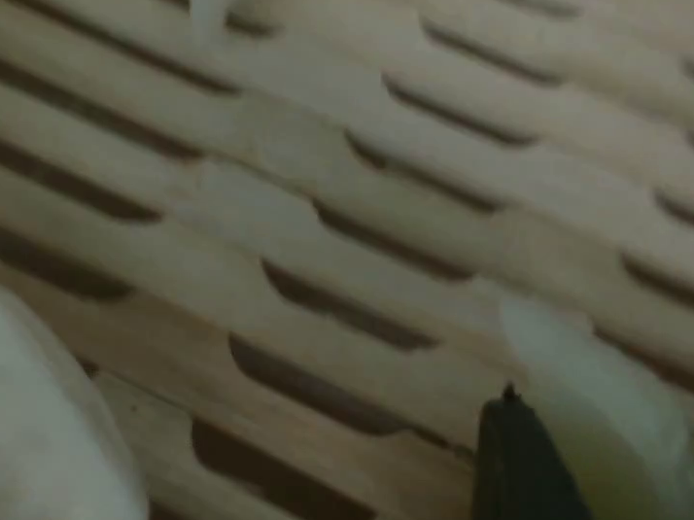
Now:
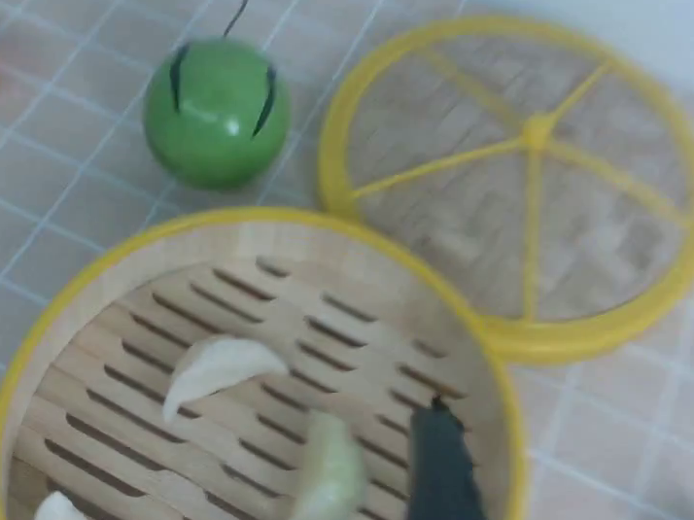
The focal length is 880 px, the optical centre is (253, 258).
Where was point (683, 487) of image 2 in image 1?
out of view
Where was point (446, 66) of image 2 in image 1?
out of view
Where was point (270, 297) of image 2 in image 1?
out of view
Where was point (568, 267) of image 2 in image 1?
out of view
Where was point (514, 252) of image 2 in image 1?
out of view
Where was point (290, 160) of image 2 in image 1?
out of view
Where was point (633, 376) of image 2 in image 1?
out of view
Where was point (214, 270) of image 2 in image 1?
out of view
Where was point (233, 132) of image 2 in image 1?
out of view
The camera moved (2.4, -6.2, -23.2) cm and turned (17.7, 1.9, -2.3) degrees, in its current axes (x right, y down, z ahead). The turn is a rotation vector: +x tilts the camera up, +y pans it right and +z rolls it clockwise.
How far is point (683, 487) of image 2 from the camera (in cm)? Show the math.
In image 1: out of view, so can't triangulate
Estimated depth ≈ 42.2 cm
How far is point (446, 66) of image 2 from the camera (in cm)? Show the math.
In image 1: out of view, so can't triangulate
Estimated depth ≈ 49.1 cm
